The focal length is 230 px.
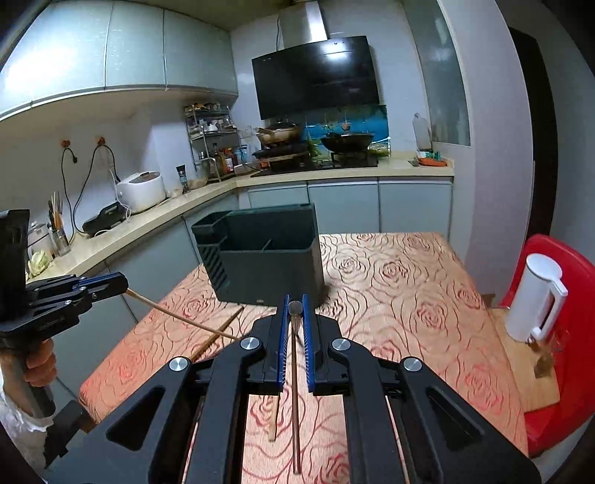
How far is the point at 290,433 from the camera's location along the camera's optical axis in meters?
0.186

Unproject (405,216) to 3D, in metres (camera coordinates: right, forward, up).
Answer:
(0.551, 1.048, 0.137)

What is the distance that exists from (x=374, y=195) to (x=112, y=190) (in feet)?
5.054

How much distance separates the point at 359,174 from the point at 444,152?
51.2 centimetres

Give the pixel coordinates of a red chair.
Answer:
[573, 335]

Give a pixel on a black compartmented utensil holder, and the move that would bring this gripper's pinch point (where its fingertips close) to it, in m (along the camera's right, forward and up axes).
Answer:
(268, 257), offset (-0.043, 0.221, 0.016)

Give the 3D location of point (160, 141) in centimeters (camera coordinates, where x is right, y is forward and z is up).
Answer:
(-83.9, 113.9, 63.6)

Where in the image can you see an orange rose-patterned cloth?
(391, 283)

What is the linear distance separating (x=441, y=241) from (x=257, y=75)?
62.84 inches

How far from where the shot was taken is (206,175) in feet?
4.755

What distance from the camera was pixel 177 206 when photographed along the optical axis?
2.972 feet

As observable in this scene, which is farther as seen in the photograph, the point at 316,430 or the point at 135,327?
the point at 135,327

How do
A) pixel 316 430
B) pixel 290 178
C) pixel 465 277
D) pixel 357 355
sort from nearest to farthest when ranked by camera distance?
1. pixel 357 355
2. pixel 316 430
3. pixel 465 277
4. pixel 290 178

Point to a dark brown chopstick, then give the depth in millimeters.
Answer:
[294, 391], 238 millimeters

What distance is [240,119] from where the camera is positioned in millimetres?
1633

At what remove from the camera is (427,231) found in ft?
3.390

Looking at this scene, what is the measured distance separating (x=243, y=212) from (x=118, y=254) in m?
0.602

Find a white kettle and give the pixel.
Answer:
(536, 302)

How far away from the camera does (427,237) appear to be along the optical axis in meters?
0.534

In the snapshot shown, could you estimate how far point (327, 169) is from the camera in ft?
3.680

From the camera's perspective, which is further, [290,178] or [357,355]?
[290,178]

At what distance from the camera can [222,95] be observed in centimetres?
141.6
